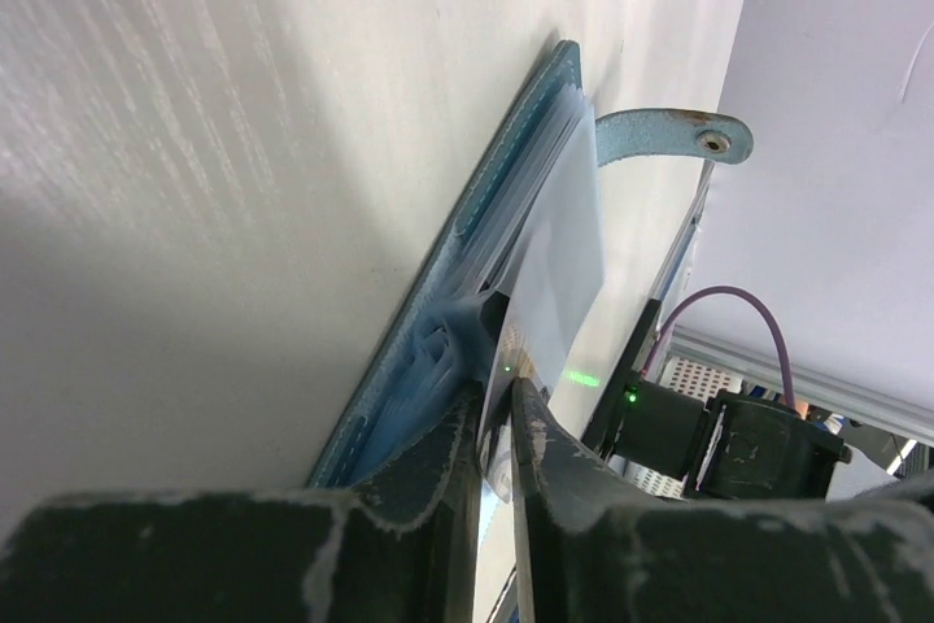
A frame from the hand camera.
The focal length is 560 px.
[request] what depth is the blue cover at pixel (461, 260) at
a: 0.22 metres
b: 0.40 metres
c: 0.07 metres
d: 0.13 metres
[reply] d
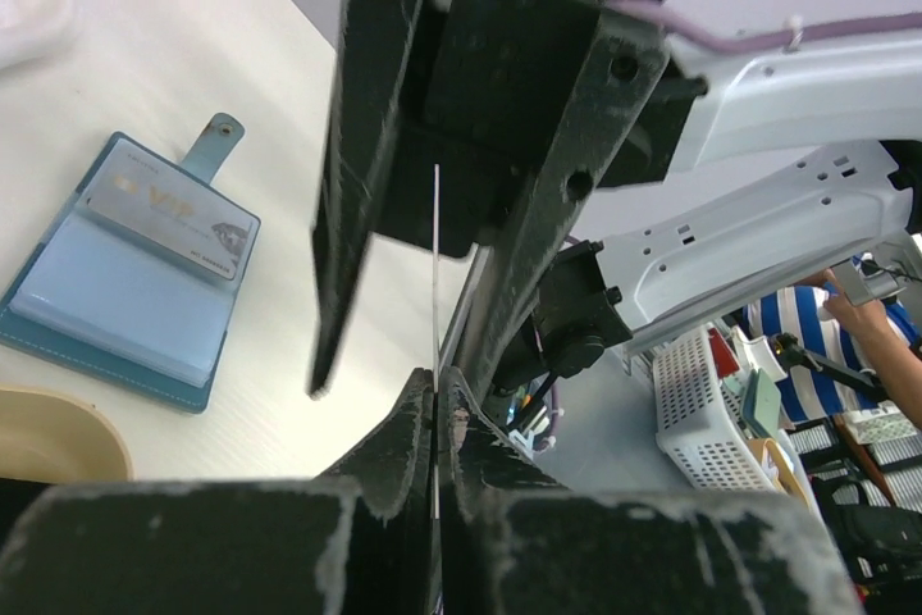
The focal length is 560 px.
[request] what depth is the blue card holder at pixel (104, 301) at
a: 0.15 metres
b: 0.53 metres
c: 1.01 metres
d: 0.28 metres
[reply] d
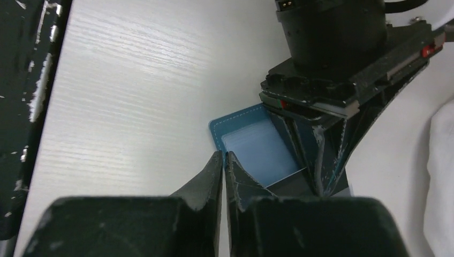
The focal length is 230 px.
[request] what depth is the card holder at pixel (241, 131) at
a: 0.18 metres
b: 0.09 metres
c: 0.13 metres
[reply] a
